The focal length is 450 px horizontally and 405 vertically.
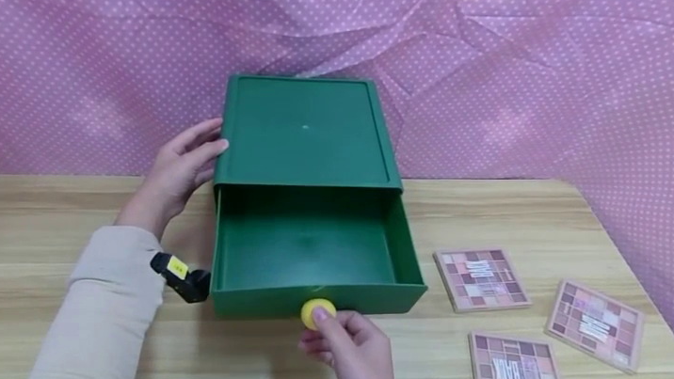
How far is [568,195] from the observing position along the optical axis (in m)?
0.782

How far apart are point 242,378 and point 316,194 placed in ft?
0.823

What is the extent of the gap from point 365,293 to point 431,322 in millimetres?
230

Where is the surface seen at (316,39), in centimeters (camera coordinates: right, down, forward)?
(-2.5, -20.0, 54.9)

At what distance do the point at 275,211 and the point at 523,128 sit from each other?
1.477ft

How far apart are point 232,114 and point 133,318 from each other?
10.44 inches

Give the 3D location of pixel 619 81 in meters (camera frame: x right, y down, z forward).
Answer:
(0.386, -0.164, 0.660)

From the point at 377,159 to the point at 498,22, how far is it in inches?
10.80

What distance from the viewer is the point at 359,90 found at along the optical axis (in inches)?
22.20

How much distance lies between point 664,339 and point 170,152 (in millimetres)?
662

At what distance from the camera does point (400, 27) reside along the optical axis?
574mm

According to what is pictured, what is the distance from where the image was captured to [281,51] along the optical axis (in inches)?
22.15

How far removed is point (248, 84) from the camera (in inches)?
21.19

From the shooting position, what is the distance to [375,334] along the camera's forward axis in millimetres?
383

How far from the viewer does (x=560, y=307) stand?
0.628 m

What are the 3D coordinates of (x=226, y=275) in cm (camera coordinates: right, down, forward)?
(-10.8, 9.4, 43.4)

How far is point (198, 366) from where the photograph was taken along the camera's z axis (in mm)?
508

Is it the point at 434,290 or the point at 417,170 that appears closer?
the point at 434,290

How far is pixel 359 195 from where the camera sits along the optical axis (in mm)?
491

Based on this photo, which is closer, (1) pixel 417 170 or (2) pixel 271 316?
(2) pixel 271 316
